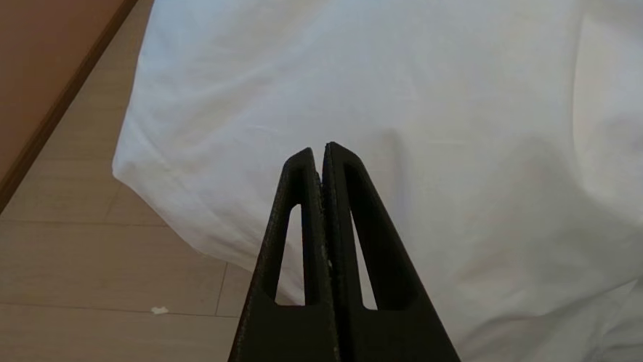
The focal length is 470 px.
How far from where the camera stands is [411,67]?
0.261m

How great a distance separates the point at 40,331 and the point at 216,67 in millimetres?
753

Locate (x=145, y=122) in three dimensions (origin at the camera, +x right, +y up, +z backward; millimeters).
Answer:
(-133, 44, -349)

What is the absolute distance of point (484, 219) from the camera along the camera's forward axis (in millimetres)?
282

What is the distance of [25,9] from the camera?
3.652 ft

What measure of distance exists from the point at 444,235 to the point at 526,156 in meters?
0.065

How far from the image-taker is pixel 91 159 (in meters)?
1.098

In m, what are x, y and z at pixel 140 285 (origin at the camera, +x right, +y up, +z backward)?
(-0.343, -0.197, -0.868)

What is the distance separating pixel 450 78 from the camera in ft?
0.840

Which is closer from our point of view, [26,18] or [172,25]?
[172,25]

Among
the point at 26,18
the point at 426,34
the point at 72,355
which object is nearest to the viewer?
the point at 426,34

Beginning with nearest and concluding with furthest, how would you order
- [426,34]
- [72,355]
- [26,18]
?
[426,34] < [72,355] < [26,18]

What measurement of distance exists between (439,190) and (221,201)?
0.484ft

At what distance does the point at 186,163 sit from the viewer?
34.2 cm

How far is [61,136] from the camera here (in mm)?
1161

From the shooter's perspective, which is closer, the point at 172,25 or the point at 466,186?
the point at 466,186

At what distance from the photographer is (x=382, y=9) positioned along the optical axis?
259 mm

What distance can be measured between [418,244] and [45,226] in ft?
3.121

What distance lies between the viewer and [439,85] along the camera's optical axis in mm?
259

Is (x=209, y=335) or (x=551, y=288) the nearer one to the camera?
(x=551, y=288)

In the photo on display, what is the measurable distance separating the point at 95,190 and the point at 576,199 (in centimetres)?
100.2

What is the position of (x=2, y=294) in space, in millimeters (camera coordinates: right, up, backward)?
(-625, -223, -871)

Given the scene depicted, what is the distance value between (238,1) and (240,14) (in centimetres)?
1.1
